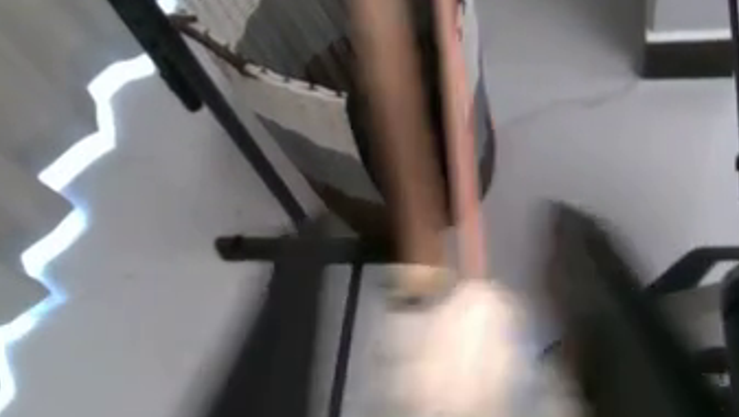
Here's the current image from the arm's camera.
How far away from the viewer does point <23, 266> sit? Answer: About 141.0cm.
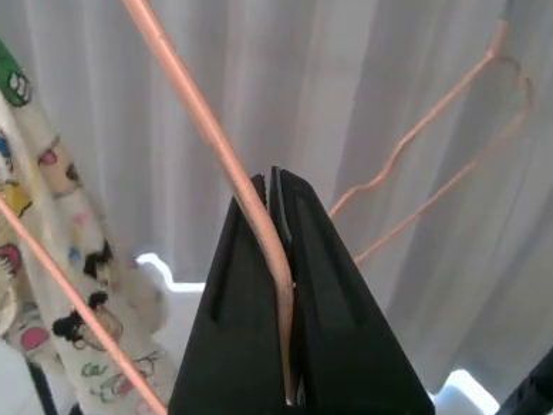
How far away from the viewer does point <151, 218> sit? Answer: About 143.2cm.
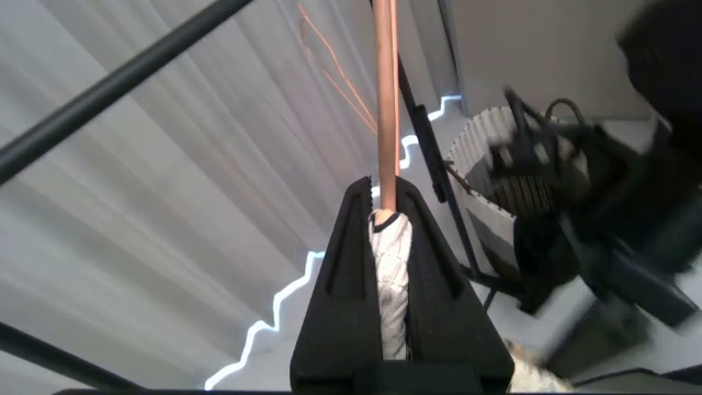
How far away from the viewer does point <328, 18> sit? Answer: About 123.3cm.
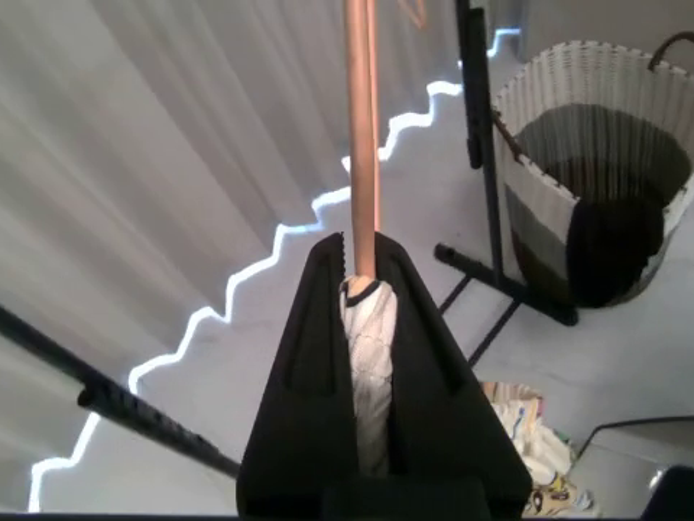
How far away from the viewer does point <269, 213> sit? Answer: About 143.9cm.
